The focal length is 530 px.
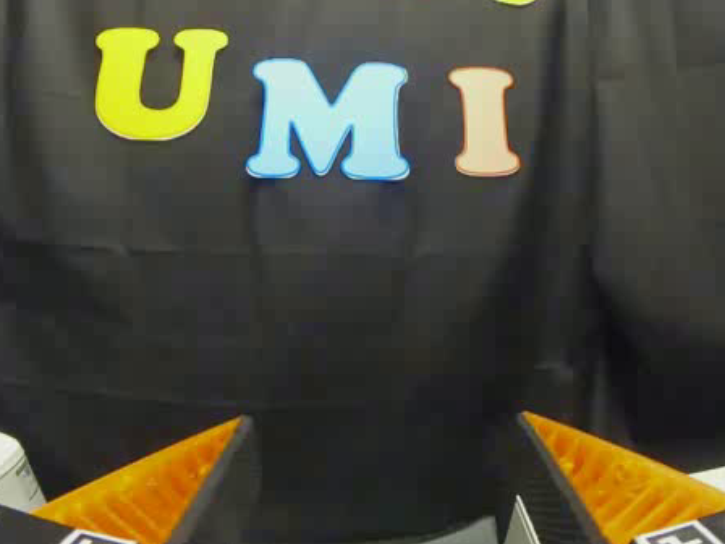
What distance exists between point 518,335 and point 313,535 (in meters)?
0.786

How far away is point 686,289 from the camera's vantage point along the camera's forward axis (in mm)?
883

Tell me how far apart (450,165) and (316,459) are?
85.1 centimetres

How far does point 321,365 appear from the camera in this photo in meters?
1.170

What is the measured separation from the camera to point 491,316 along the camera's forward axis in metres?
1.228

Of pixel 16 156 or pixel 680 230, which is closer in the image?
pixel 680 230

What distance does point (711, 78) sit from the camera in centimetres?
85.3

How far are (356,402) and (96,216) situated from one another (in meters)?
0.762

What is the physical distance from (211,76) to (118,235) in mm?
473

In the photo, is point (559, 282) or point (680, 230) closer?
point (680, 230)

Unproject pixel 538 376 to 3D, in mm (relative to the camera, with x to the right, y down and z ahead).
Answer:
(427, 307, 1246)

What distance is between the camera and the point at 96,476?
111.5 centimetres

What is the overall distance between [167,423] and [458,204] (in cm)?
89.3

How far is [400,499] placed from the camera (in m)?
1.238

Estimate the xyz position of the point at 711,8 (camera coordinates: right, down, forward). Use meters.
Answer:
(0.764, -0.631, 0.834)

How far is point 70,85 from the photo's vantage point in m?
1.077

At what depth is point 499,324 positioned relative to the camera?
1235mm

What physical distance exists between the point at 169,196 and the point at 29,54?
0.595m

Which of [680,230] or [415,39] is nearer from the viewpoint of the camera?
[680,230]

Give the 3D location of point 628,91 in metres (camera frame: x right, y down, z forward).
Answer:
(0.633, -0.475, 1.076)

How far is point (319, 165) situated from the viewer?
3.783 feet
